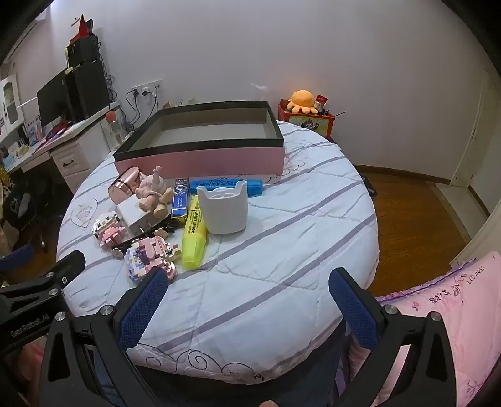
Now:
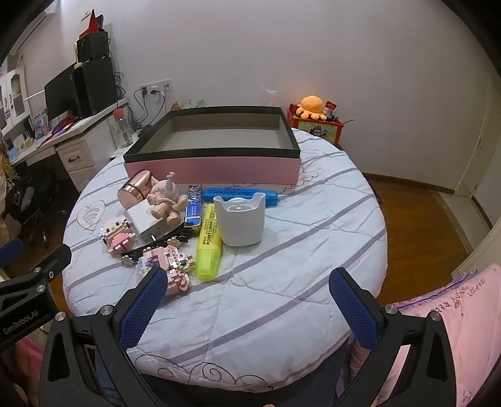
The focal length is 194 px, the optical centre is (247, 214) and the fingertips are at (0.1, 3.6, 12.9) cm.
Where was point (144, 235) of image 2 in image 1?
[133, 228]
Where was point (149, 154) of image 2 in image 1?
[138, 151]
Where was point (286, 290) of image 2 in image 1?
[271, 276]
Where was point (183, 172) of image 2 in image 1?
[171, 168]
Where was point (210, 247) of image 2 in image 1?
[195, 235]
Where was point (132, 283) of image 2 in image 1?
[122, 275]
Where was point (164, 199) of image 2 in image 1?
[151, 192]
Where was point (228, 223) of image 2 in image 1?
[211, 211]
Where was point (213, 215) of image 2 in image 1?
[198, 206]
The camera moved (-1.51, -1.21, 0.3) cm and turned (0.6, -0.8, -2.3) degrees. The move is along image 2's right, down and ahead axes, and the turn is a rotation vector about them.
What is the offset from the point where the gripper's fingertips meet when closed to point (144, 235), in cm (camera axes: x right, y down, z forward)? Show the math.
Match in image 1: (133, 228)
Lens distortion: too large to triangulate
Depth by eye ~ 21.3 cm
Right of the camera ~ -12.6 cm
Down from the camera ~ 2.6 cm
Offset = (right, down, depth) - fingertips = (-12.6, 2.6, 21.3) - (0.1, 3.6, 12.9) = (-12.7, -1.0, 8.4) cm
Would the fingertips close on that exact spot? no
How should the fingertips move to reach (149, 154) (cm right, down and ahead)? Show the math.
Match in image 1: (138, 151)
Lens distortion: too large to triangulate
Depth by eye ~ 26.2 cm
Right of the camera ~ -15.0 cm
Down from the camera ~ -9.2 cm
Offset = (right, down, depth) - fingertips = (-15.0, -9.2, 26.2) - (0.1, 3.6, 12.9) = (-15.1, -12.8, 13.3) cm
Would the fingertips close on that exact spot? no
